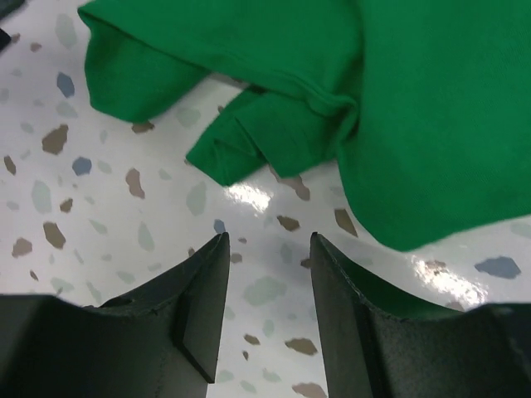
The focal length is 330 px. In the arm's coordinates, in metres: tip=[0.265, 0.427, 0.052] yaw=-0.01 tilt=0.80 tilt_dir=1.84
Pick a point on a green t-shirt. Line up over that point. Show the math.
Green t-shirt: pixel (398, 108)
Where the gripper would land: (286, 228)
Gap right in the picture ≈ 0.052 m
Gap up in the picture ≈ 0.059 m
Picture right, in the arm's axes = (cos(yaw), sin(yaw)) = (cos(-0.01), sin(-0.01)) = (1.000, -0.010)
Picture up, in the arm's axes = (-sin(yaw), cos(yaw)) = (0.010, 1.000)
Move = gap right × picture right + gap up × picture up = 0.052 × (1.000, -0.010) + 0.059 × (0.010, 1.000) = (0.053, 0.058) m
New position = tip + move = (0.265, 0.427) + (0.053, 0.058) = (0.318, 0.485) m
Distance to move = √(0.053² + 0.058²) = 0.079 m
Lined up before the move (within 0.02 m)? 0.079 ≥ 0.02, so no
